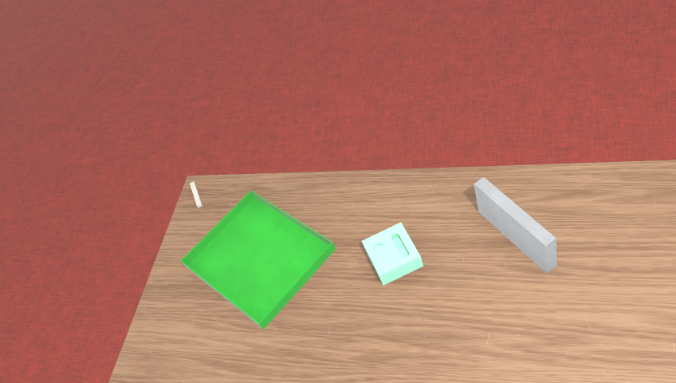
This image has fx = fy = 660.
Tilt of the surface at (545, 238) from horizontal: 1°
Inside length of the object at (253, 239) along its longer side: 0.218 m
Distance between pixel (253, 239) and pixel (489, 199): 0.437 m
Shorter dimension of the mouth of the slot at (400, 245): 0.013 m
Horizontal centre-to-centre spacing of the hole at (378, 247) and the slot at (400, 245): 0.037 m
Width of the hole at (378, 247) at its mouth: 0.018 m
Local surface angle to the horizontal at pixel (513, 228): 90°
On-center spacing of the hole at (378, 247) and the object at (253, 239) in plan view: 0.229 m
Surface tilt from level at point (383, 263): 0°
